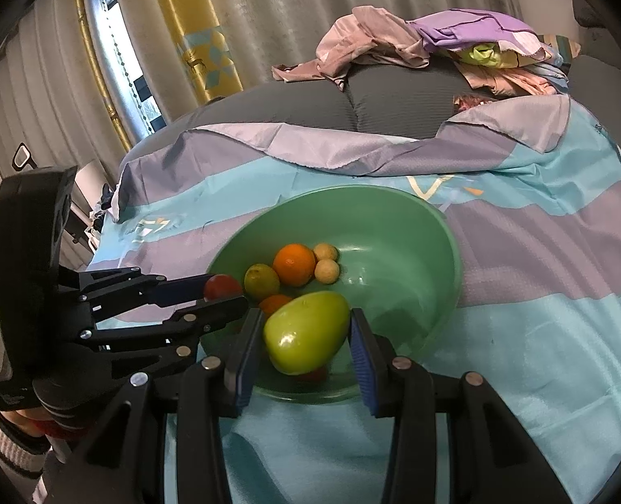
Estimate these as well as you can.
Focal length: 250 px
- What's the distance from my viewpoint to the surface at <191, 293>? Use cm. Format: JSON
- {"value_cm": 16.2}
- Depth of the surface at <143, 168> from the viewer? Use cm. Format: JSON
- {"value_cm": 56.6}
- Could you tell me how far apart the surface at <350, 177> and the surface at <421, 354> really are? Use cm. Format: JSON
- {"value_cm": 34.2}
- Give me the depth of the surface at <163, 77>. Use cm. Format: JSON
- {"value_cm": 73.7}
